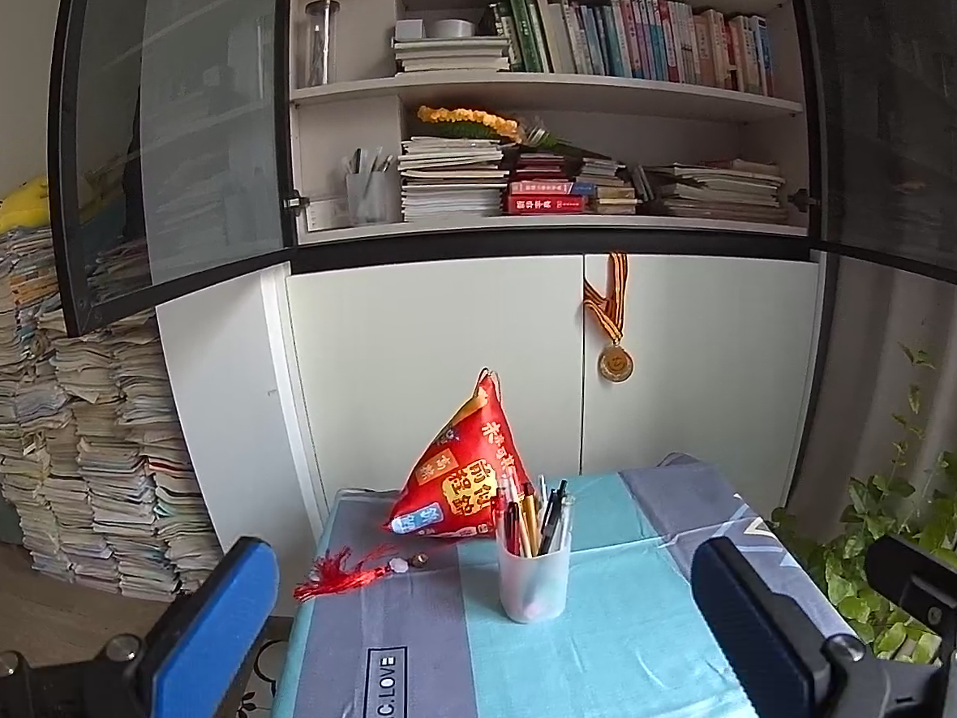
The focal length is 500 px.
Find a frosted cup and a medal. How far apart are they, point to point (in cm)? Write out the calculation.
Frosted cup: at (530, 585), depth ≈ 45.0 cm
Medal: at (607, 310), depth ≈ 84.4 cm
Gap across the image ≈ 37.1 cm
Depth gap = 84.4 - 45.0 = 39.4 cm
Total distance = √(gap across the image² + depth gap²) = √(37.1² + 39.4²) = 54.1 cm
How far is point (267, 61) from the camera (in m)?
0.640
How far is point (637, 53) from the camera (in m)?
0.807
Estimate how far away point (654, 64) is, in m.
0.814
